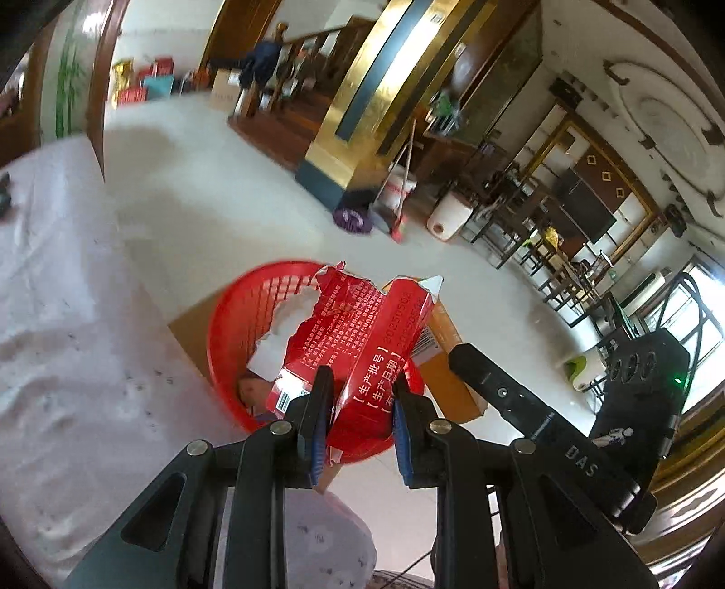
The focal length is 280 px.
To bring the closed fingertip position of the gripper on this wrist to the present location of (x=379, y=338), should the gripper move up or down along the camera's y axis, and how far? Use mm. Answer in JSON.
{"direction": "up", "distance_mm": 22}

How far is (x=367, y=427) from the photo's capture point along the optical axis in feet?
0.296

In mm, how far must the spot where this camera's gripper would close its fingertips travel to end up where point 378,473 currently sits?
1004

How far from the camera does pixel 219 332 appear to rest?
7.73 inches

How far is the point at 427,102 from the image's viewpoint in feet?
5.011

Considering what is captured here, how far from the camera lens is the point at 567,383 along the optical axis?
2.119m

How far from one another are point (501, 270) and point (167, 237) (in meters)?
2.994

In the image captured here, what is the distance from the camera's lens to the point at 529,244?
3.508m

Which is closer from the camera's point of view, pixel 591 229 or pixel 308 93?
pixel 308 93

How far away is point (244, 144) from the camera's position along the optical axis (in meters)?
2.062

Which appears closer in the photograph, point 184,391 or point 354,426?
point 354,426

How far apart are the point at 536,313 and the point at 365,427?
3.171 metres

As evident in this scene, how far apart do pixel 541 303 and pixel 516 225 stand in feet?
3.399

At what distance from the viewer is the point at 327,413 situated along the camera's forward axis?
0.091 m

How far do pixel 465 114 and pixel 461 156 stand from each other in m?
0.583

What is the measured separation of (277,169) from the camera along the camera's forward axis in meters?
2.002

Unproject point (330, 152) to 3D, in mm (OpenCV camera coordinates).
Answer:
(-206, -1017, 1703)

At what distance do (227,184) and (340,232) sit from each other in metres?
0.868

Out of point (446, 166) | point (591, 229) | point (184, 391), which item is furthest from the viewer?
point (591, 229)

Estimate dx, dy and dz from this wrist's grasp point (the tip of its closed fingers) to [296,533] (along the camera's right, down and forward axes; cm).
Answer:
(-4.5, 12.9, 1.1)

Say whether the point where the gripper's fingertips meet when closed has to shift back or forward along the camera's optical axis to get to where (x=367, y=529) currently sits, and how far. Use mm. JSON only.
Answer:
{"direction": "forward", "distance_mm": 37}

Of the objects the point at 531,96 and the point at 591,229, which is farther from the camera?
the point at 591,229

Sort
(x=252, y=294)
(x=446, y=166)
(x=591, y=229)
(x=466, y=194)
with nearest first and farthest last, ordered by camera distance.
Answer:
1. (x=252, y=294)
2. (x=466, y=194)
3. (x=446, y=166)
4. (x=591, y=229)

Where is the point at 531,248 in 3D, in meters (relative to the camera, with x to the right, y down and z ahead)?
(2.459, -0.750, 3.430)

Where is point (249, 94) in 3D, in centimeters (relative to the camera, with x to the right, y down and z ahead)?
(-113.4, -211.4, 210.3)

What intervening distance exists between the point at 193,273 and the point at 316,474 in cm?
131.1

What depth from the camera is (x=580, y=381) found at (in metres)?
2.068
